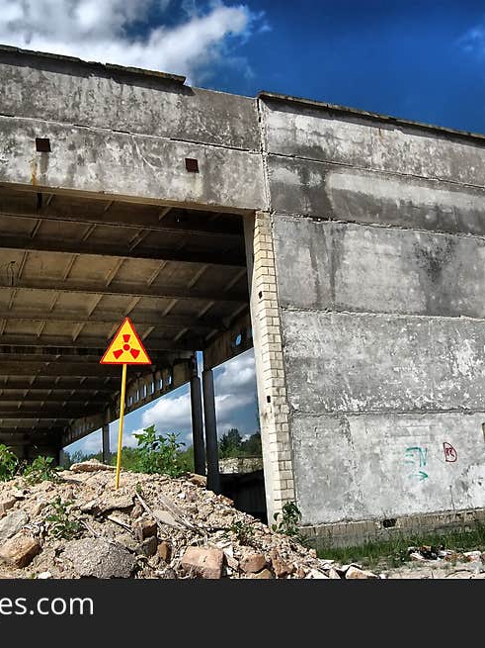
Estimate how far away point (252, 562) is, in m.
6.988
